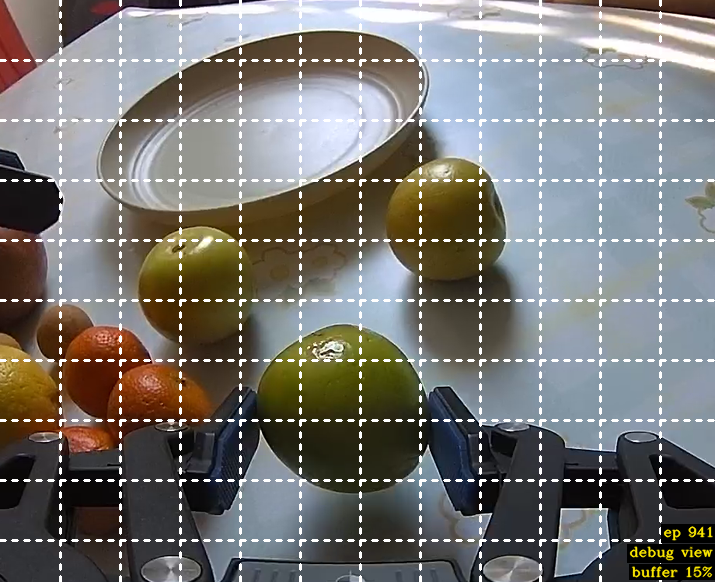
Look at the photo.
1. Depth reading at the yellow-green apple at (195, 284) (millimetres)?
211 mm, roughly.
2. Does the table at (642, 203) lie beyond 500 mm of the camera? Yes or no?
No
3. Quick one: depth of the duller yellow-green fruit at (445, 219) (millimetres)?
It's 207 mm away.
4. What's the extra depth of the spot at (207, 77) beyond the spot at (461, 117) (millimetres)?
Depth difference is 60 mm.
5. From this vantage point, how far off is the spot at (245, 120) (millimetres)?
Around 352 mm.
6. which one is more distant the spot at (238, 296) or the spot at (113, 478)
That's the spot at (238, 296).
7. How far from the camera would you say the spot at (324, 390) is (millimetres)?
I'd say 125 mm.
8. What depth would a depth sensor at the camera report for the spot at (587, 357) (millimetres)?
Depth: 199 mm.
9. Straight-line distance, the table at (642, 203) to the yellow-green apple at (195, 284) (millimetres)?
Just about 200 mm.
